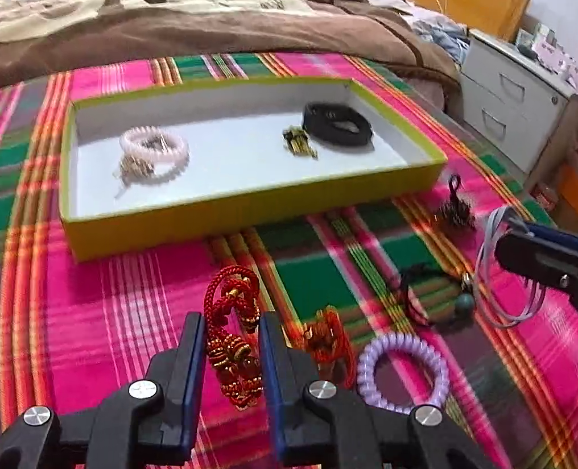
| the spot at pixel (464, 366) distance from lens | 175 millimeters |
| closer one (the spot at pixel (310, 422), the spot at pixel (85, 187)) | the spot at pixel (310, 422) |
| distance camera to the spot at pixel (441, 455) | 57 millimeters |
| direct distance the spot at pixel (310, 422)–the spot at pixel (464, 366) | 145 millimeters |
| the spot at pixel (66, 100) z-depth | 289 millimeters |
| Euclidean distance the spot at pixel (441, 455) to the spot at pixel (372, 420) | 19 millimeters |
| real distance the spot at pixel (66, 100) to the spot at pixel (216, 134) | 176 millimeters |
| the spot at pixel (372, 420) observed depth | 70 millimeters |
